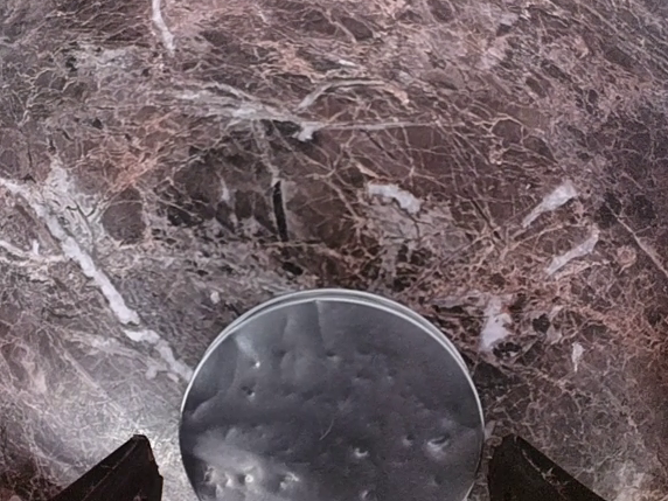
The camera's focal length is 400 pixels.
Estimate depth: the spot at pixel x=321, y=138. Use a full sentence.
The range from the camera to the spot at pixel x=321, y=138 is 0.111m.
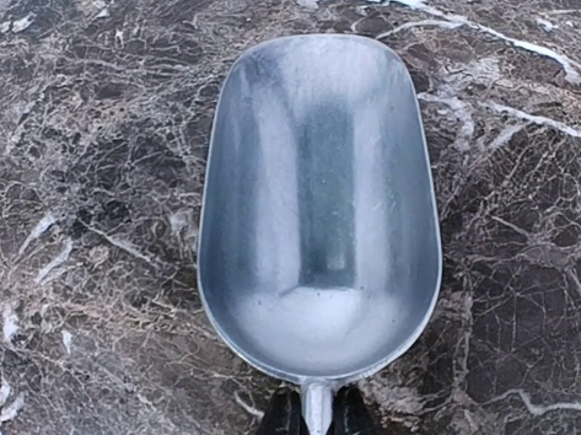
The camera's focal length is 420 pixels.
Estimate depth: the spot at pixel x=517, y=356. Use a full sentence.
The range from the camera to the spot at pixel x=517, y=356 is 0.135m.
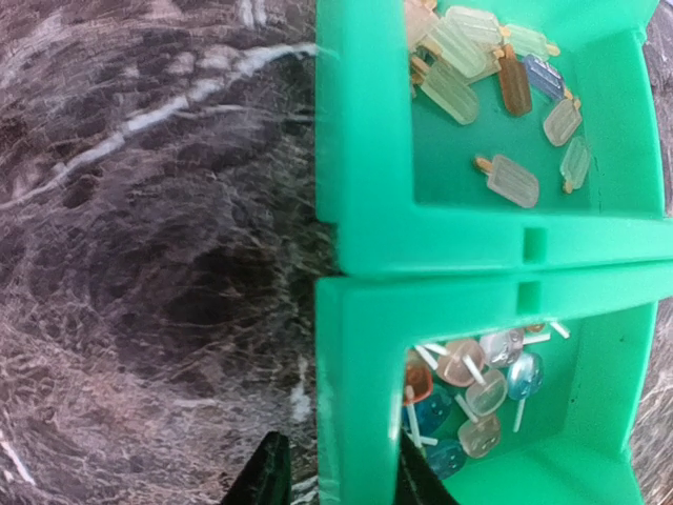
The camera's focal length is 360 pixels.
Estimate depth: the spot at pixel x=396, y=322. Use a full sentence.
The range from the camera to the spot at pixel x=396, y=322 is 0.053m.
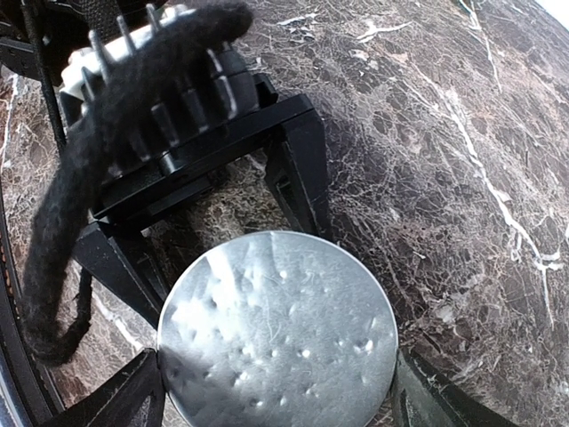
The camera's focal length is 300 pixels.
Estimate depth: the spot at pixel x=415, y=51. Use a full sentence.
The range from the camera to the spot at pixel x=415, y=51 is 0.220m.
